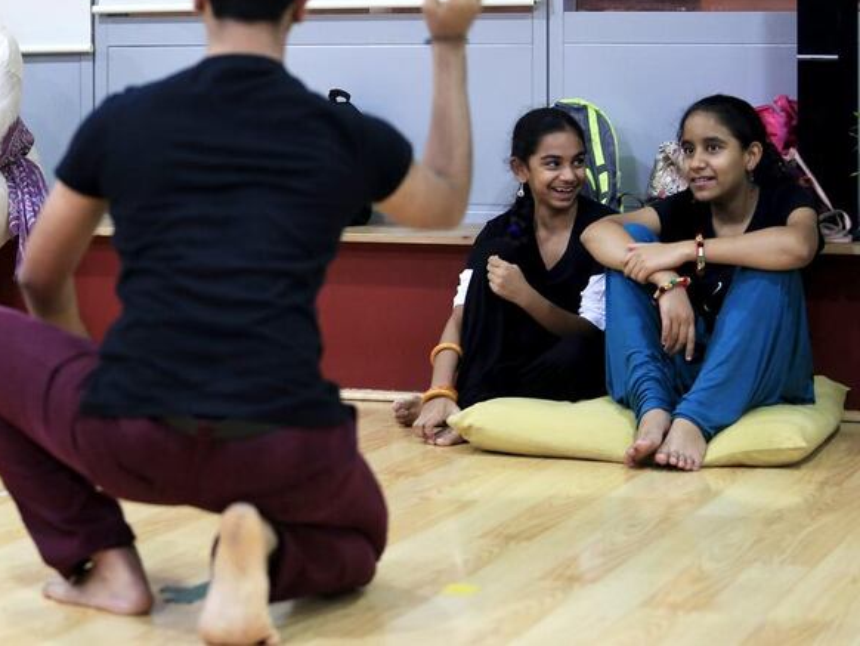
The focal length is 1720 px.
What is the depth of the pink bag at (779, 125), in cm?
425.4
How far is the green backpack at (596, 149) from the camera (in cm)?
441.8
